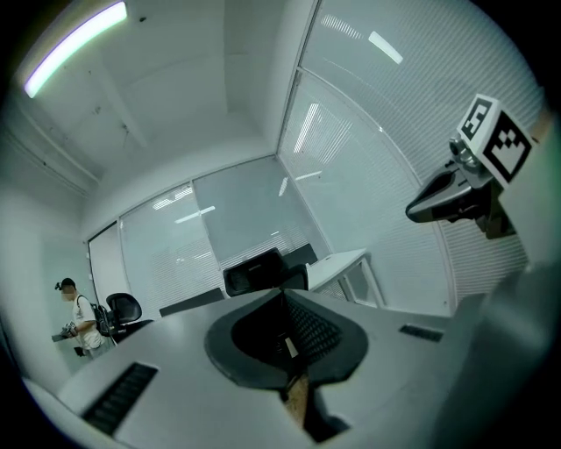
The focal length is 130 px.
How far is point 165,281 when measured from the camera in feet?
3.895

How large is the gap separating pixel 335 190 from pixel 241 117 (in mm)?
2276

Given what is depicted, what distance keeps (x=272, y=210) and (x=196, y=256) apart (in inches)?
41.49

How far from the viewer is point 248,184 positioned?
1.707m

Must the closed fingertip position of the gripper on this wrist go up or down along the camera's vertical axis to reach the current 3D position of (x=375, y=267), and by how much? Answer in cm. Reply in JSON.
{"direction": "down", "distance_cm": 34.5}

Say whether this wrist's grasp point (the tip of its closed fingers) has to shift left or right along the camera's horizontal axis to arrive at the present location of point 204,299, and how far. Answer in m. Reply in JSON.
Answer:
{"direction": "left", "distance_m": 0.824}

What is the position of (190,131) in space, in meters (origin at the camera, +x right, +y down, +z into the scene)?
(-1.573, -1.653, 1.783)

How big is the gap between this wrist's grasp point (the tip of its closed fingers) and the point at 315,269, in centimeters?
128.9

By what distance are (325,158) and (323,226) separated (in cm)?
80.8

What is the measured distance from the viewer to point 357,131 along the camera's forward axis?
0.746 metres

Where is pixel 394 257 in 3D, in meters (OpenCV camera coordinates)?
(0.913, 0.263, 0.849)

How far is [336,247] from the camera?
149.9cm

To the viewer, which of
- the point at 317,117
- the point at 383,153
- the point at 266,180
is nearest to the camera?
the point at 383,153

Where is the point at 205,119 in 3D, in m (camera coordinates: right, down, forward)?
(-1.394, -1.974, 1.904)

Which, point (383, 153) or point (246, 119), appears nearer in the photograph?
point (383, 153)

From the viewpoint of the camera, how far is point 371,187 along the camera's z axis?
85.1 centimetres

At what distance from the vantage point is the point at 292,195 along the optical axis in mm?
1777

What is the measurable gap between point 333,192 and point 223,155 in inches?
64.63

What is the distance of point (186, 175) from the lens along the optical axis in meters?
1.572

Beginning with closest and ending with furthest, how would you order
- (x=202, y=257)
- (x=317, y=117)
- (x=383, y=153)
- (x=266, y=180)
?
1. (x=383, y=153)
2. (x=317, y=117)
3. (x=202, y=257)
4. (x=266, y=180)

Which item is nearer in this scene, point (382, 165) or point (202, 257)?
point (382, 165)

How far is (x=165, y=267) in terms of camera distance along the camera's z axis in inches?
48.44

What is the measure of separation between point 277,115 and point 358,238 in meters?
1.775

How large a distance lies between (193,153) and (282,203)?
1589mm

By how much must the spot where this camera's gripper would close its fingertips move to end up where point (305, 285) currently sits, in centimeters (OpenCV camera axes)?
(14.8, 31.7, 64.3)

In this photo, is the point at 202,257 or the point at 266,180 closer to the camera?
the point at 202,257

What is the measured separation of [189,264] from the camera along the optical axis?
1.303 m
